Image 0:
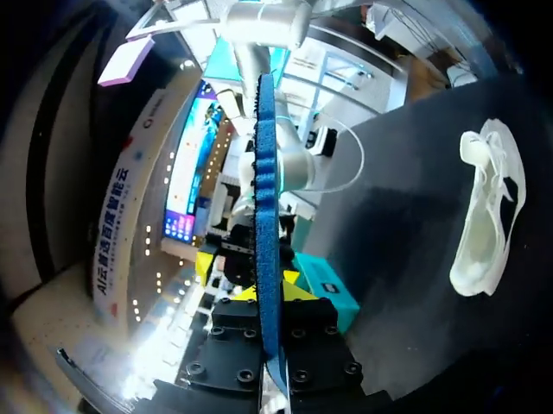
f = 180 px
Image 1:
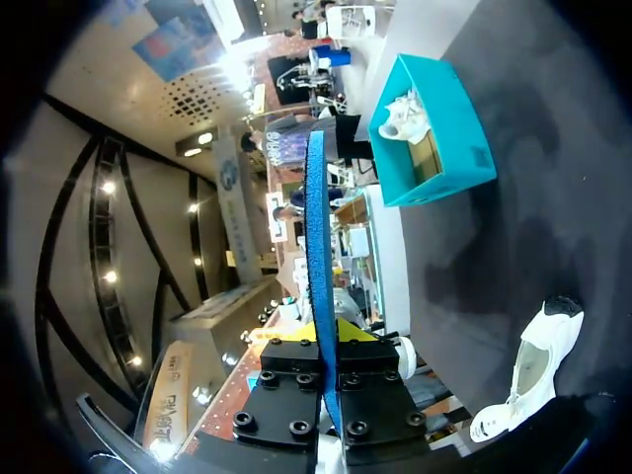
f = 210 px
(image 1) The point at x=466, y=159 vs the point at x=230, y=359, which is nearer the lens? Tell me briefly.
the point at x=466, y=159
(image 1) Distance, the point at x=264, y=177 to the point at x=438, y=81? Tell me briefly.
The distance is about 7.36 m.
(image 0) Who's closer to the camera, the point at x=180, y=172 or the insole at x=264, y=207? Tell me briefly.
That's the insole at x=264, y=207.
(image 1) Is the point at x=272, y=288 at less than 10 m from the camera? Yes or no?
yes
